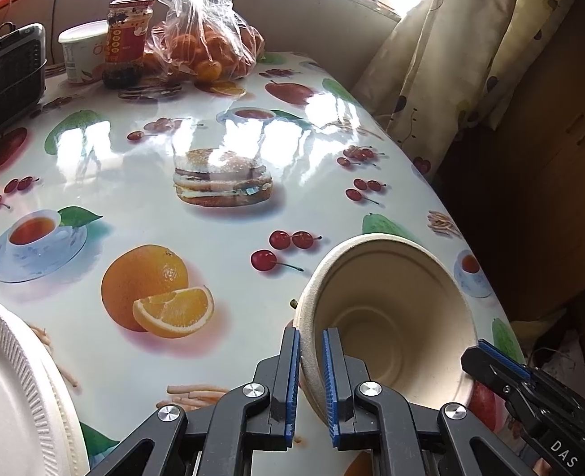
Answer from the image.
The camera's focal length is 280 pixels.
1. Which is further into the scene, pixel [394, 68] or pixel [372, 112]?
My answer is pixel [372, 112].
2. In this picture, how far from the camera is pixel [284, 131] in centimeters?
Pixel [284, 131] sits about 33 centimeters away.
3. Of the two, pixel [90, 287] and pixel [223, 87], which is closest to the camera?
That would be pixel [90, 287].
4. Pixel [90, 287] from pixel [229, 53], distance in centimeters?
My estimate is 36 centimeters.
